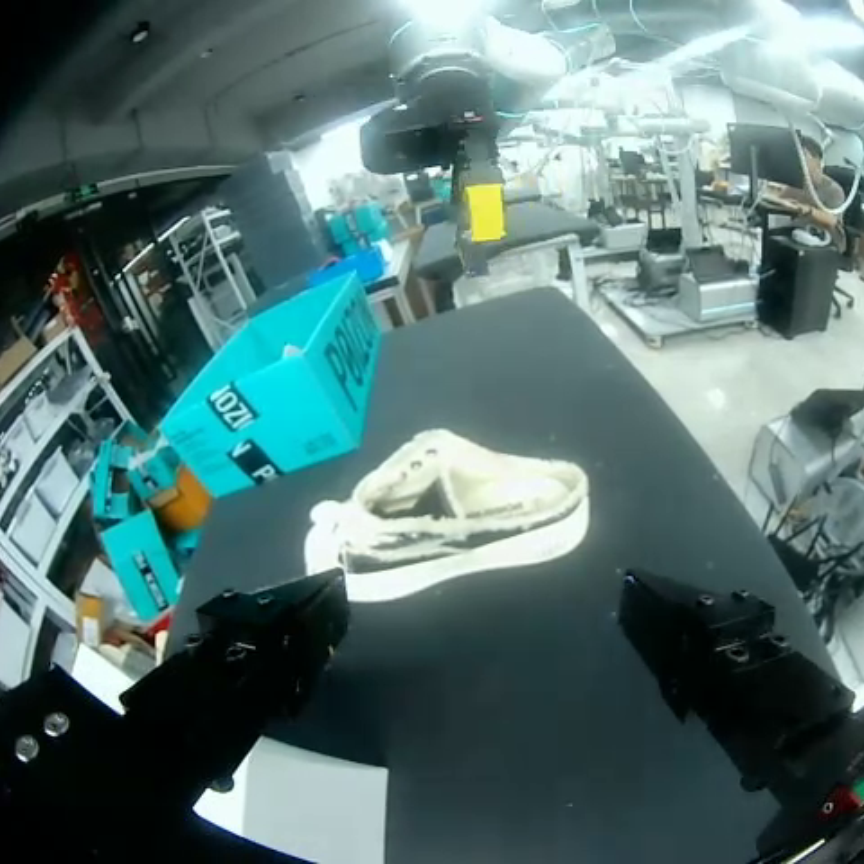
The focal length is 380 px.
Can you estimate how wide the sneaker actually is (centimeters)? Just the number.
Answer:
12.6
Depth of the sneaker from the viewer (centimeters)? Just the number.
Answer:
25.3
